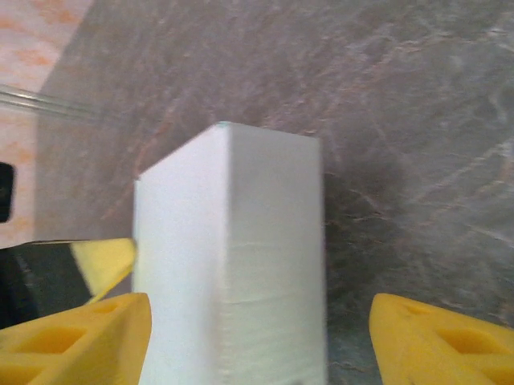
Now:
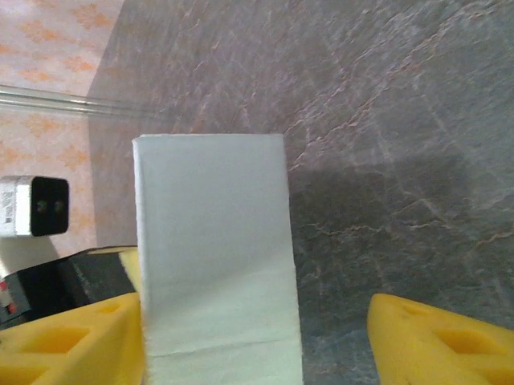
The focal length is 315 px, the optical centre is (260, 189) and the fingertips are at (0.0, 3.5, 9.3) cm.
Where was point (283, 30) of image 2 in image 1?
[253, 46]
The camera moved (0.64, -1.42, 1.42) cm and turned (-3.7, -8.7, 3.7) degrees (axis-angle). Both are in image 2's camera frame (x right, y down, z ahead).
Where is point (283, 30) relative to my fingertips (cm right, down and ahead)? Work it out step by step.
Same point in image 1: (253, 46)
Lens distortion: small
With the camera's turn undone = (253, 46) rotated by (3.7, 8.7, -3.7) degrees = (291, 19)
Parallax in y = 19 - 30 = -11 px
Pixels from centre = 19 - 189 = -170 px
Depth = (focal length * move down - pixels from centre * move ahead) / parallax = (315 * (-1.42) - (-170) * 1.42) / (-11) = (-447.3 - (-241.4)) / (-11) = -205.9 / (-11) = 18.7 cm
Right of the camera = (x - centre x) * depth / focal length = (283 - 260) * 18.7 / 315 = 1.4 cm
Down from the camera = (y - centre y) * depth / focal length = (30 - 189) * 18.7 / 315 = -9.4 cm
Offset = (right, down, depth) - fingertips = (1.4, -9.4, 18.7) - (0.0, 3.5, 9.3) = (1.4, -12.9, 9.4) cm
Is that point where the fingertips would close? no
